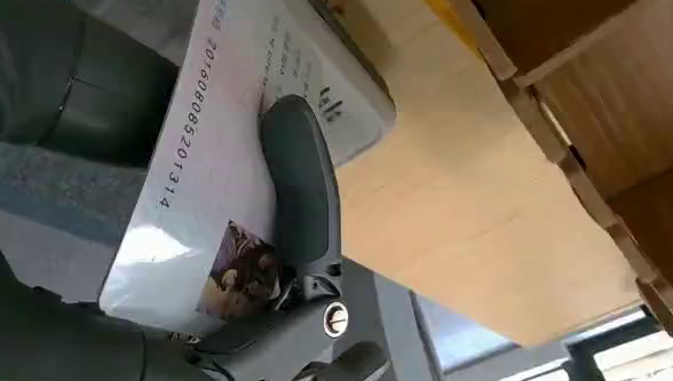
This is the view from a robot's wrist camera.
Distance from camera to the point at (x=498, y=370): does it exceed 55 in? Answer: Yes.
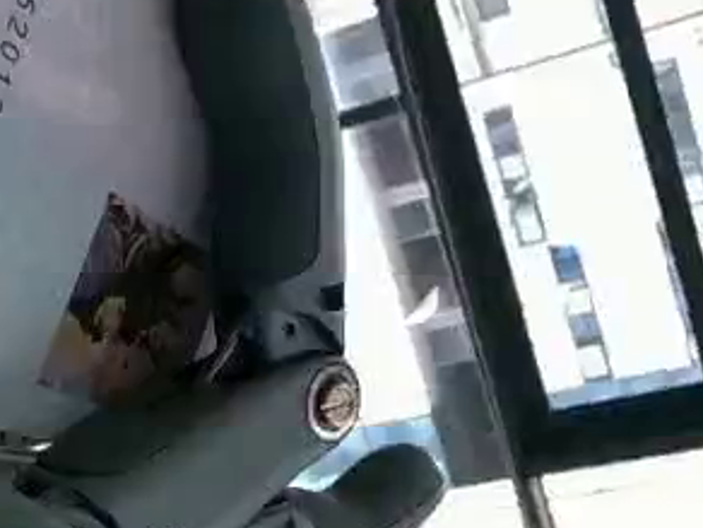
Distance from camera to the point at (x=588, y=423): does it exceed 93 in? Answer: Yes.
